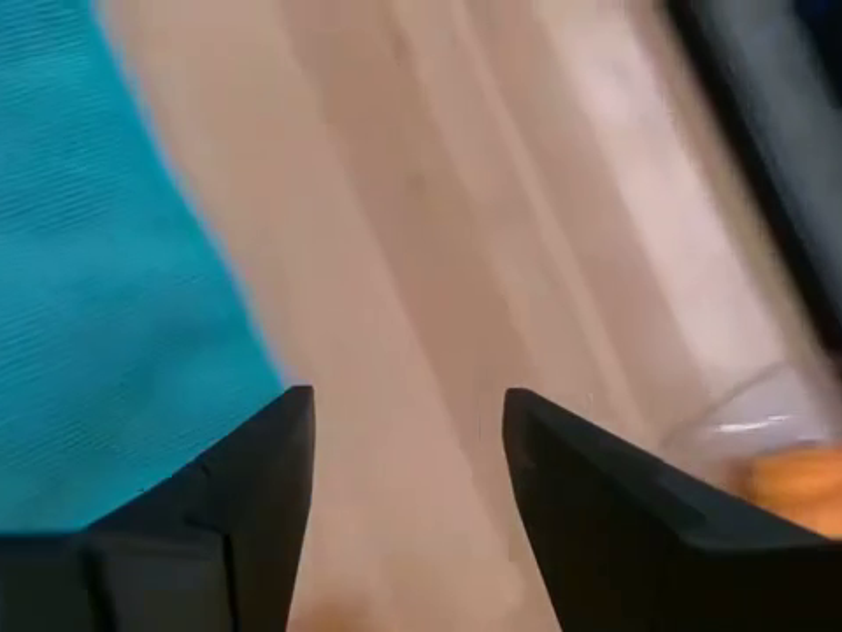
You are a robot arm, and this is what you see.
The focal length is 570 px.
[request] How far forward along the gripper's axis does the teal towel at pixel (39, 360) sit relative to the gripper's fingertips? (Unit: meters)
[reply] 0.049 m
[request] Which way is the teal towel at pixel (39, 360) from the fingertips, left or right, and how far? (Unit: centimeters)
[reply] 10.3 cm left
